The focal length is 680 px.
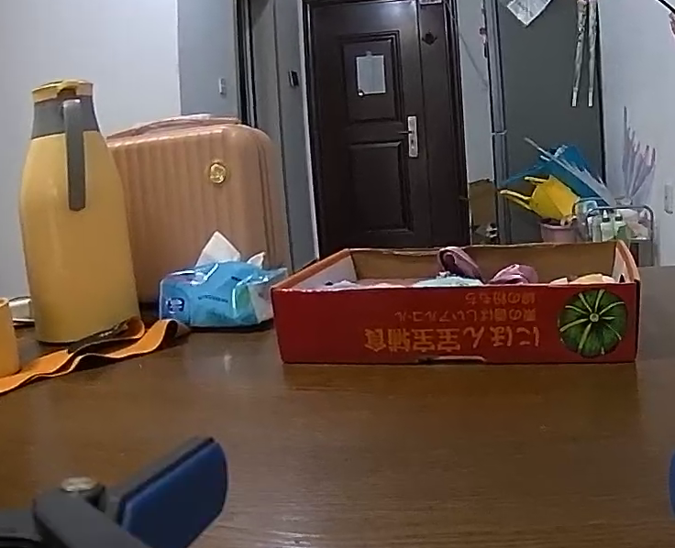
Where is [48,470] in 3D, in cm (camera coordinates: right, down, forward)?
(-21.0, 13.6, 44.2)

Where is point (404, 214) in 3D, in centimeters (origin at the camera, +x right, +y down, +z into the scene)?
(52.2, -46.1, 530.4)

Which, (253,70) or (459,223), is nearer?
(253,70)

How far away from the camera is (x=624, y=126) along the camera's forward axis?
267.8 centimetres

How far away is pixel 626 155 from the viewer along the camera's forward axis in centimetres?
269.6

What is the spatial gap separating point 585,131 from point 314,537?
3258 mm

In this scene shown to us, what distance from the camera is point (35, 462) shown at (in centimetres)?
45.8

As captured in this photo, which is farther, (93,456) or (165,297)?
(165,297)

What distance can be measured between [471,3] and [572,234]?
112.68 inches

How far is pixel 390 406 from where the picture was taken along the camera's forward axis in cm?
51.3

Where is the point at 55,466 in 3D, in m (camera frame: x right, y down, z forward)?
(-0.207, 0.135, 0.447)

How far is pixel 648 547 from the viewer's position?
28.1cm

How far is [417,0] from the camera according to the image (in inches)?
195.80

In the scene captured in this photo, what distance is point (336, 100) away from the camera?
206.64 inches

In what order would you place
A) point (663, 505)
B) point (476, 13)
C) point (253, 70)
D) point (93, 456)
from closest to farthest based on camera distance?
1. point (663, 505)
2. point (93, 456)
3. point (253, 70)
4. point (476, 13)

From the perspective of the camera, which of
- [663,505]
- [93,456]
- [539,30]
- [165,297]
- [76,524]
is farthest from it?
[539,30]

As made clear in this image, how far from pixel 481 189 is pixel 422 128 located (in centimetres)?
69.6

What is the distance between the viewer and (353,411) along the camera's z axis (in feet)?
1.677

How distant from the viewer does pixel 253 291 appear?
30.48 inches

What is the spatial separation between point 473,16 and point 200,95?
2511 mm

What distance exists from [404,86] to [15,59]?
295.5 centimetres

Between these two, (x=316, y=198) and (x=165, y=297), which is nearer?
(x=165, y=297)

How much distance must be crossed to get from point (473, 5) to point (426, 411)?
4.967 metres
